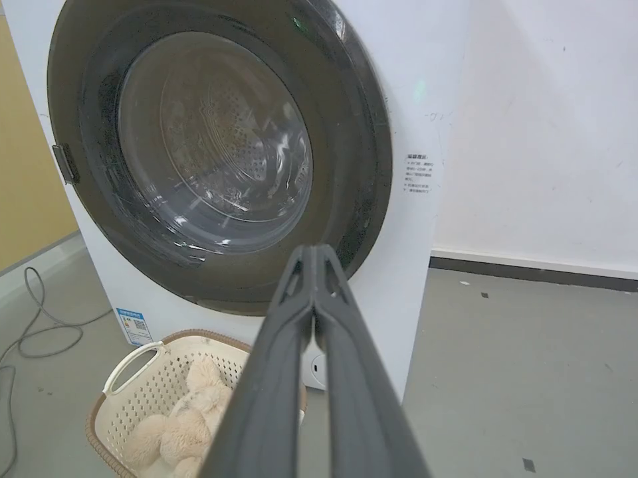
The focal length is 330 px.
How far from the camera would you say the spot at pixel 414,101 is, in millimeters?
349 mm
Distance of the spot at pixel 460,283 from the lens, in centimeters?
96.1 cm
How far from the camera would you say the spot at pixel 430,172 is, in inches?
15.0 in
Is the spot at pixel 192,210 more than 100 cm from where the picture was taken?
no
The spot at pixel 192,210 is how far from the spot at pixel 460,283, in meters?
0.773 m
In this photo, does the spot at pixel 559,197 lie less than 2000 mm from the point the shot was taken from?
yes
